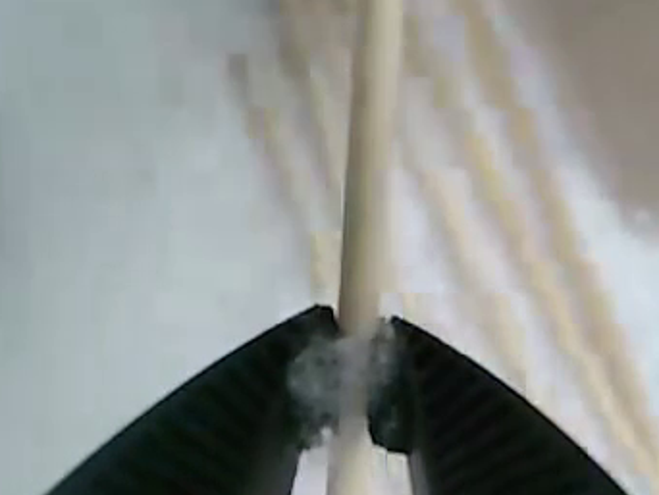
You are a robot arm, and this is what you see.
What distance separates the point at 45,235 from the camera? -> approx. 219 mm
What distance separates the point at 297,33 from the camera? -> approx. 229 mm
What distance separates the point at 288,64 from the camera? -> approx. 228 mm
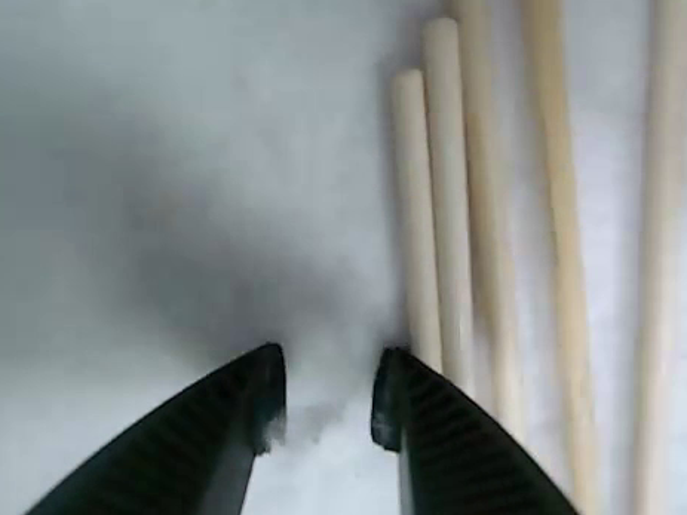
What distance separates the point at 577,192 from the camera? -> approx. 145 mm
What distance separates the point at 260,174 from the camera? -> approx. 138 mm
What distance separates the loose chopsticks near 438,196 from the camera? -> approx. 138 mm
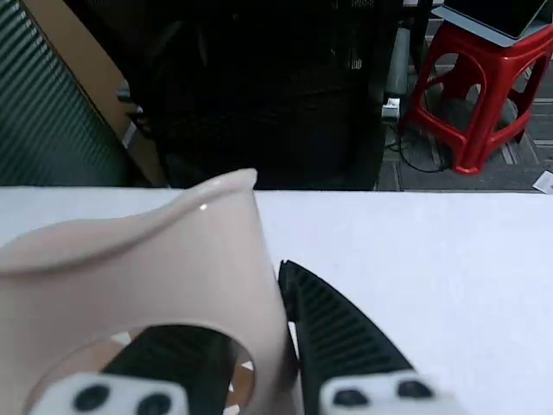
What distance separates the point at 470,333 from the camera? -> approx. 312 mm
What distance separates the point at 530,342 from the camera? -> approx. 305 mm
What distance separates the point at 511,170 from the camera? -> approx. 1264 mm
